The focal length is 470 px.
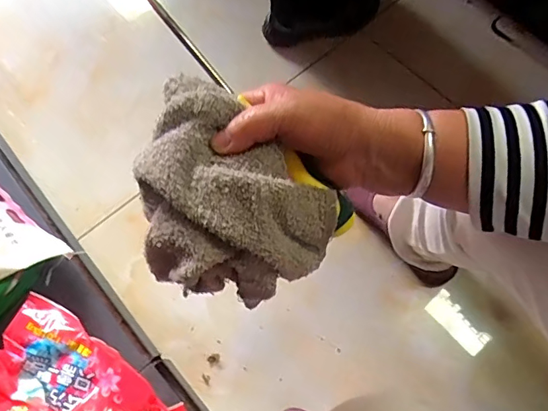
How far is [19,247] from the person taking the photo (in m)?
0.56

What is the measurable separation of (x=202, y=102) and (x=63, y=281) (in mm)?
434

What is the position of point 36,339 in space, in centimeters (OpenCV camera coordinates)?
(-25.5, 14.4, 50.0)

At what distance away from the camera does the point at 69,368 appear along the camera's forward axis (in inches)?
19.01

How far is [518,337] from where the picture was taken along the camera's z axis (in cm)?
68.5

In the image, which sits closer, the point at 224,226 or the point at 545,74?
the point at 224,226

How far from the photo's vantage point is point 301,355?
0.71 m

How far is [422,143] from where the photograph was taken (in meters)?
0.29

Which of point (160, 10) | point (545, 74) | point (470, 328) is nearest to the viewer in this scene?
point (160, 10)

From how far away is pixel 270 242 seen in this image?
27.2cm

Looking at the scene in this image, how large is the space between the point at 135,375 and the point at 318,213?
1.056 feet

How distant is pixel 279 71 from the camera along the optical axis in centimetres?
130.9

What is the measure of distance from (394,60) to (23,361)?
2.724 ft

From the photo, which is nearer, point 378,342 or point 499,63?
point 378,342

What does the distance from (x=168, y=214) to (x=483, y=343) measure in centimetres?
59.7

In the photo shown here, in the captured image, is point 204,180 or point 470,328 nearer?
point 204,180

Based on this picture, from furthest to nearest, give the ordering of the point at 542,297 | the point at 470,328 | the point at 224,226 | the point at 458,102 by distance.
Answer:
the point at 458,102
the point at 470,328
the point at 542,297
the point at 224,226

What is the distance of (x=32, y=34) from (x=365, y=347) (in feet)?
3.01

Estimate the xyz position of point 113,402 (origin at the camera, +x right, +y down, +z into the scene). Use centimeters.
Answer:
(-15.8, 19.4, 46.0)

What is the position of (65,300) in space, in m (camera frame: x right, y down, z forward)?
(-0.268, 0.122, 0.601)

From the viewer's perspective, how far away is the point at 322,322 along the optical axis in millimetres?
721

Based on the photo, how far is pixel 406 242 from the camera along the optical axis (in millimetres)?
656

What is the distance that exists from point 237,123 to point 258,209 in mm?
54
